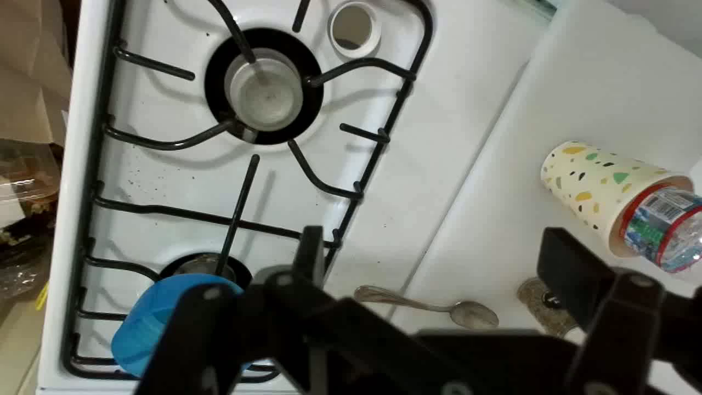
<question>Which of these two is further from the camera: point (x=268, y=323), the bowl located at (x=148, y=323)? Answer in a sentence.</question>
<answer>That would be the bowl located at (x=148, y=323).</answer>
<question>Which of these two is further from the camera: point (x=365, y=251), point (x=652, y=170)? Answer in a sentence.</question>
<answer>That would be point (x=365, y=251).</answer>
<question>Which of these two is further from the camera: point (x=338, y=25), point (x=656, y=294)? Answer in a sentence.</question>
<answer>That would be point (x=338, y=25).</answer>
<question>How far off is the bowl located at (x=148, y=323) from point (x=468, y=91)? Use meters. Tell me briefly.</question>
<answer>Roughly 0.343 m in a straight line.</answer>
